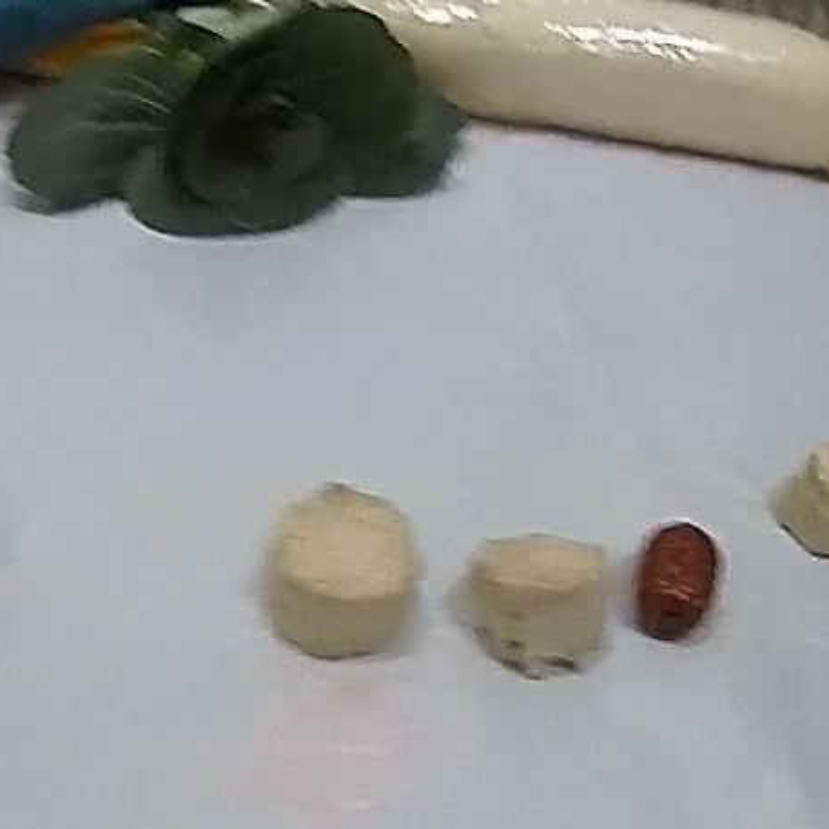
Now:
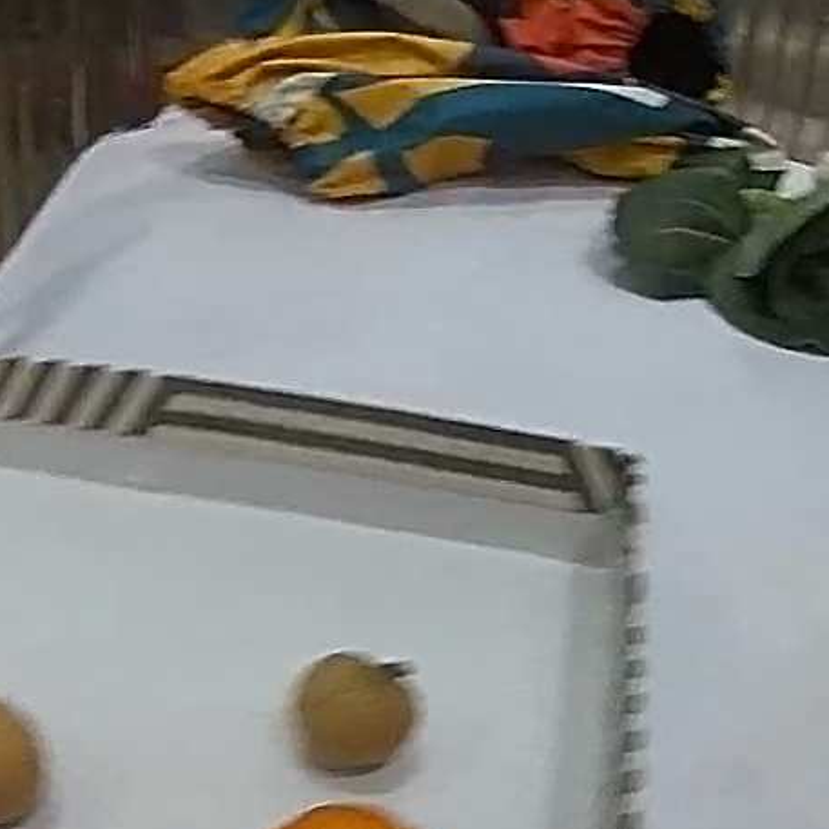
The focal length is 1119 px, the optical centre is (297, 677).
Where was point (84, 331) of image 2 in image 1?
out of view
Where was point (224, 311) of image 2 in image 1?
out of view
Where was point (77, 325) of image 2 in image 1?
out of view
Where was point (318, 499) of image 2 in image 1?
out of view
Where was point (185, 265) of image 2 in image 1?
out of view
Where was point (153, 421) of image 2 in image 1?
out of view
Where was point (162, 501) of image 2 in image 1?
out of view
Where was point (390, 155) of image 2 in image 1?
out of view
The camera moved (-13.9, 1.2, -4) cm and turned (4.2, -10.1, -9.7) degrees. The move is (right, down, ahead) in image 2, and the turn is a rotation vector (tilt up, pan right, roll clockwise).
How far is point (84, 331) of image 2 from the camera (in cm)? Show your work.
Same point in image 1: out of view, so can't triangulate
Depth by eye ~ 39.2 cm
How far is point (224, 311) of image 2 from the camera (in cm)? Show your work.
Same point in image 1: out of view, so can't triangulate
Depth by eye ~ 40.4 cm
